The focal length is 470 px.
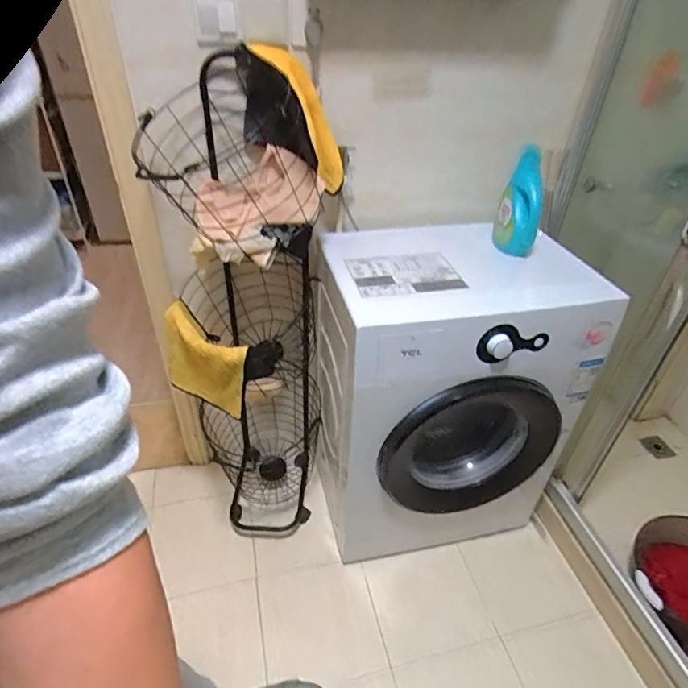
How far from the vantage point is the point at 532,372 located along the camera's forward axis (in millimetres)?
1025

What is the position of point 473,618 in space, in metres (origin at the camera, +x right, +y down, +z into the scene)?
(0.354, 0.752, 1.276)

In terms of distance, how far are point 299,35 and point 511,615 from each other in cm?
155.8

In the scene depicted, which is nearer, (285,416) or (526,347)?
(526,347)

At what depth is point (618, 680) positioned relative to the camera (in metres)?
1.152

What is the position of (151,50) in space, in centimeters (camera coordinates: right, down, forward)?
(-40.5, -61.6, 97.6)

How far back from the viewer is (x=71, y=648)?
22.9 cm

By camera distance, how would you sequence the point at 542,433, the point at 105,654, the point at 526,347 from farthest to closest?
the point at 542,433 → the point at 526,347 → the point at 105,654

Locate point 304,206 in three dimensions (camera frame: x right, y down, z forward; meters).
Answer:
(-0.082, -0.289, 0.979)

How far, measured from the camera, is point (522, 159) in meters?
1.093

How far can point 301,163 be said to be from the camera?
1.032m

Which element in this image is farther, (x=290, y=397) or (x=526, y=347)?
(x=290, y=397)

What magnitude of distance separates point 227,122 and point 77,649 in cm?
104.8

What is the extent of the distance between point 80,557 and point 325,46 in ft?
3.870

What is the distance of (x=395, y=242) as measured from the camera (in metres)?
1.167

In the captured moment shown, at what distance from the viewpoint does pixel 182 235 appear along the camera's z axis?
119.6 centimetres

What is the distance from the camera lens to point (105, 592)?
23.6 centimetres

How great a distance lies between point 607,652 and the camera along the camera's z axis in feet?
3.947

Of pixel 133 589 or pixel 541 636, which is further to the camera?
pixel 541 636

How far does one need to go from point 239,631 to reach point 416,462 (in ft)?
2.106

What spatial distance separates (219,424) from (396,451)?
2.242 ft

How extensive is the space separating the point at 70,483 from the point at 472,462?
1.151 m

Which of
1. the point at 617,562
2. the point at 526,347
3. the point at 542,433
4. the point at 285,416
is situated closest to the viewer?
the point at 526,347
